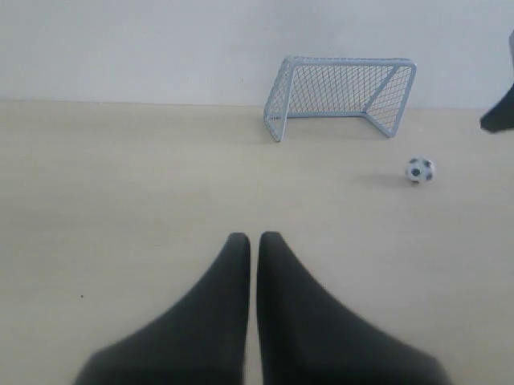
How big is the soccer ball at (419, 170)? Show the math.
True span ≈ 3.2 cm
Edges: (417, 157), (422, 181)
Span in the image = √((422 - 417)² + (181 - 157)²) = 25 px
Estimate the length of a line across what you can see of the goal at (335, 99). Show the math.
True span ≈ 22.4 cm
Edges: (269, 98), (406, 101)
Span in the image = √((406 - 269)² + (101 - 98)²) = 137 px
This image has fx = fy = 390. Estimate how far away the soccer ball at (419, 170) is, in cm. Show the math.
Distance from the camera = focal length · true span / span in the image = 390 · 3.2 / 25 = 49.9 cm
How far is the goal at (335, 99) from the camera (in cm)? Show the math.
Distance from the camera = focal length · true span / span in the image = 390 · 22.4 / 137 = 63.8 cm
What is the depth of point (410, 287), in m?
0.373
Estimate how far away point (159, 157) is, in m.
0.538
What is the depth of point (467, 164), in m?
0.595
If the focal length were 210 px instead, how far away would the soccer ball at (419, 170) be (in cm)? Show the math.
Distance from the camera = focal length · true span / span in the image = 210 · 3.2 / 25 = 26.9 cm
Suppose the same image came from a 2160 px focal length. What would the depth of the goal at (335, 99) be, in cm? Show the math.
Distance from the camera = focal length · true span / span in the image = 2160 · 22.4 / 137 = 353.2 cm
